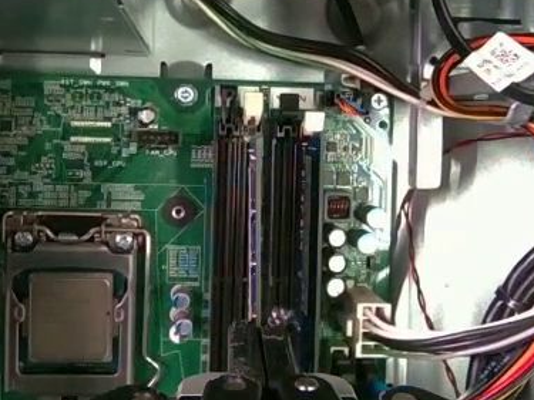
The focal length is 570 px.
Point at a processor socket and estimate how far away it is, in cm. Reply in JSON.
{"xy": [71, 322], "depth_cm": 20.1}
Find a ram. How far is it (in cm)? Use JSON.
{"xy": [308, 218], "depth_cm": 19.9}
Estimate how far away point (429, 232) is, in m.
0.230
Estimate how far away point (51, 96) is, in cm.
20.7
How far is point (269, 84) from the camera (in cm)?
21.3
